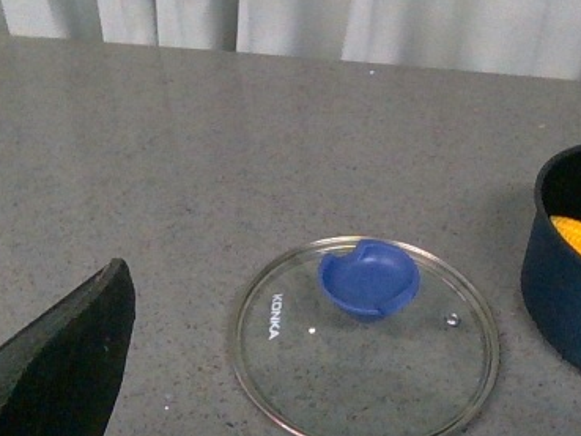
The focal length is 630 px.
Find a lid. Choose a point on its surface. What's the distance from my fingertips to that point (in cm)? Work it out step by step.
Where the fingertips would meet: at (376, 286), depth ≈ 10.2 cm
Lid: at (377, 365), depth ≈ 38.1 cm
Ahead = object depth - fingertip depth = 38.1 - 10.2 = 27.9 cm
Right of the fingertips ≈ 2.5 cm
Down from the fingertips ≈ 10.7 cm
Straight-line distance = √(ahead² + right² + down²) = √(27.9² + 2.5² + 10.7²) = 30.0 cm
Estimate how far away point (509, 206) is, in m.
0.519
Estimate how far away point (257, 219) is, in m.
0.503
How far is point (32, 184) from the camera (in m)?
0.541
